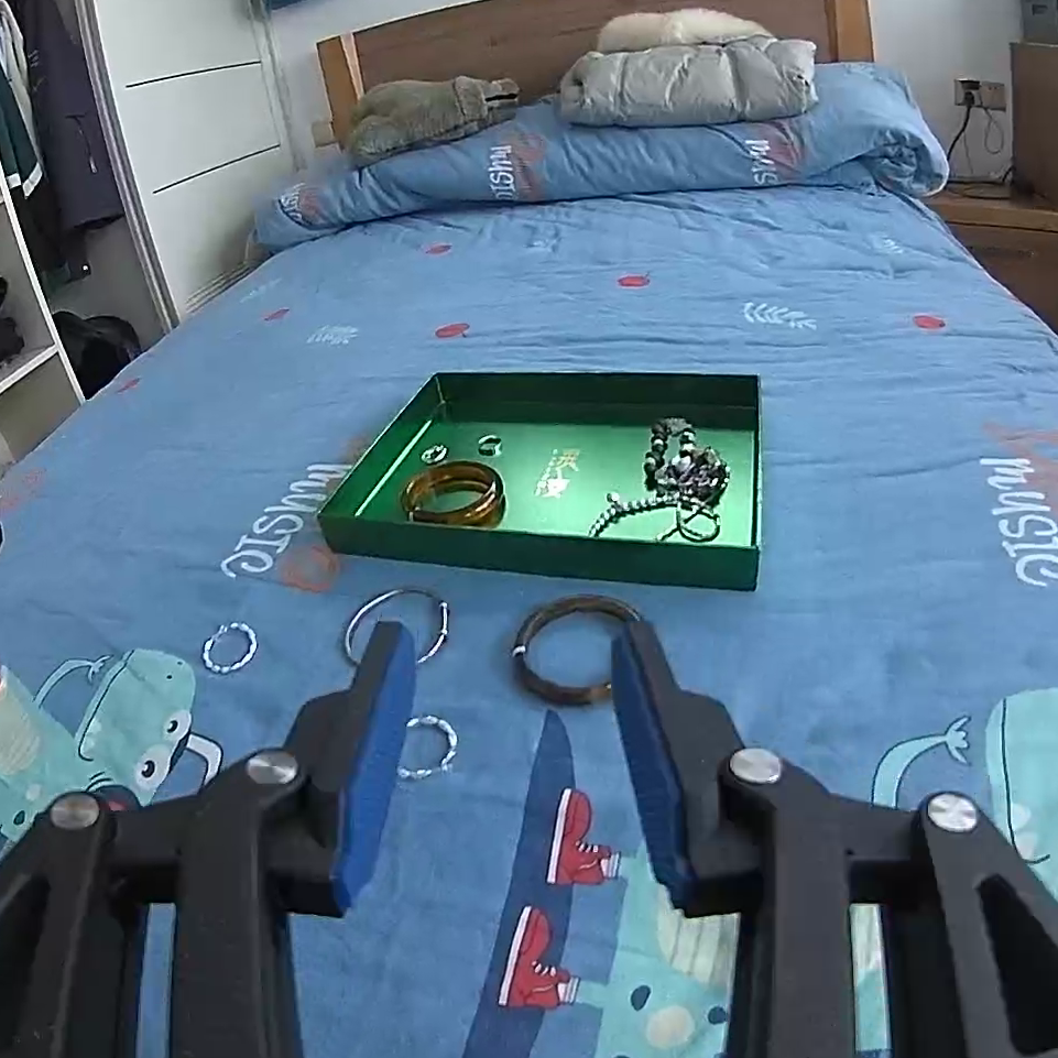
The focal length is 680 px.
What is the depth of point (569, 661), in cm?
36.6
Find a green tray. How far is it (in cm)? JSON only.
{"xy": [575, 436], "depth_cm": 56.0}
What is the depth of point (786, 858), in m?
0.06
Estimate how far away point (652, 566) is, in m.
0.40
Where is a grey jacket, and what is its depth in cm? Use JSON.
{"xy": [757, 78], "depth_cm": 114.9}
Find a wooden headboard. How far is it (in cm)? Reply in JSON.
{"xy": [525, 39], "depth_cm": 159.9}
